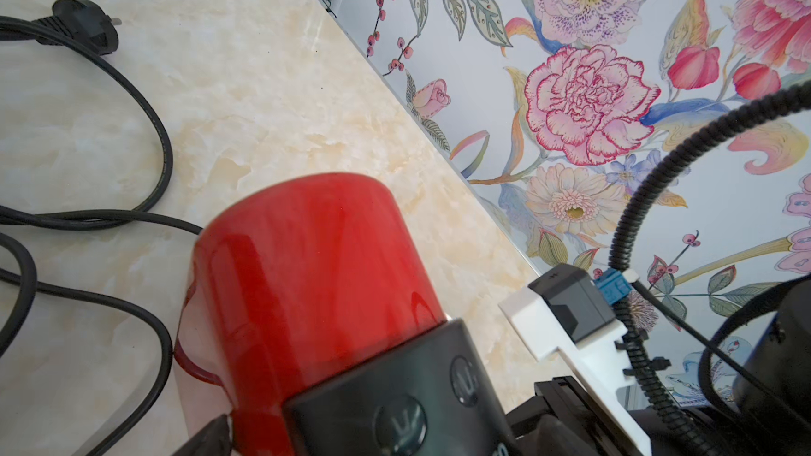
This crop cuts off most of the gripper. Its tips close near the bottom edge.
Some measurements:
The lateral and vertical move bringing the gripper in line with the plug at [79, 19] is 24.5 cm to the left and 13.8 cm up.
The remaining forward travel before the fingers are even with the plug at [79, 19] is 24.3 cm.
